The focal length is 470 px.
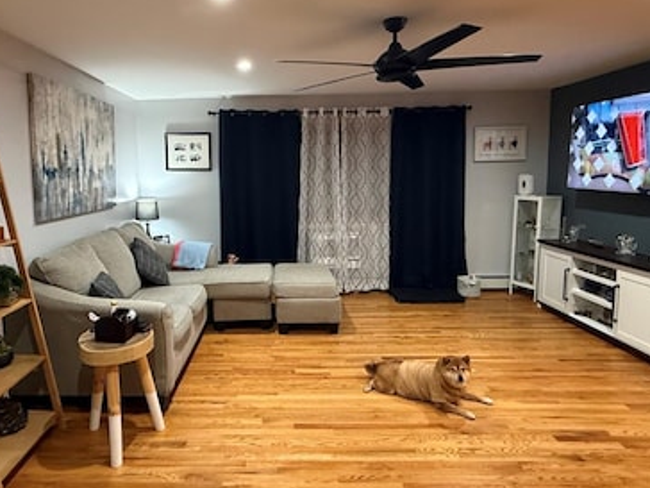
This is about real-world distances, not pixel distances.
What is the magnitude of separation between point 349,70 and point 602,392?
2998 millimetres

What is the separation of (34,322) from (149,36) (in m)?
1.86

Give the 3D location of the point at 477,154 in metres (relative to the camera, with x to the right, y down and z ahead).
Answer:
(1.71, -1.06, 5.66)

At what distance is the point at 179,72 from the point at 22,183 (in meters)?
1.63

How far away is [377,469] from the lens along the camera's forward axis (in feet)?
8.00

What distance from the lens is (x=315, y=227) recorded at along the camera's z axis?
18.2 feet

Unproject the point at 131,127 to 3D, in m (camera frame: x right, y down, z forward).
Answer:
(-2.24, -1.33, 5.01)

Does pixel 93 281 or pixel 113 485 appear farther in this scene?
pixel 93 281

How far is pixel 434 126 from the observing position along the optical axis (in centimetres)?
545

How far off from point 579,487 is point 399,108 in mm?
4013

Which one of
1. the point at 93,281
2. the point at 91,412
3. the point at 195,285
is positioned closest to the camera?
the point at 91,412

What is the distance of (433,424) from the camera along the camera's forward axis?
2.89 m

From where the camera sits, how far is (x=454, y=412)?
303 centimetres

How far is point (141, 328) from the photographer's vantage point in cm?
256

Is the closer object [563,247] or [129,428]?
[129,428]

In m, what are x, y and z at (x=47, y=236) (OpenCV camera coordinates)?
(-2.05, -0.05, 3.17)

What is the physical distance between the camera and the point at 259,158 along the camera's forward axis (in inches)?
209

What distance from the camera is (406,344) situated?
4.13m

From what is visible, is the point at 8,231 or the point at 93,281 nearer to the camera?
the point at 8,231

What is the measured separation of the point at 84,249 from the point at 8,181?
759 millimetres

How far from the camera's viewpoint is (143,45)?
296 cm

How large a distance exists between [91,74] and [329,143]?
2.67m

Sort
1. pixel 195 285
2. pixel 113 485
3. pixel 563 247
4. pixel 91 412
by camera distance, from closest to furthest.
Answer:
pixel 113 485
pixel 91 412
pixel 195 285
pixel 563 247
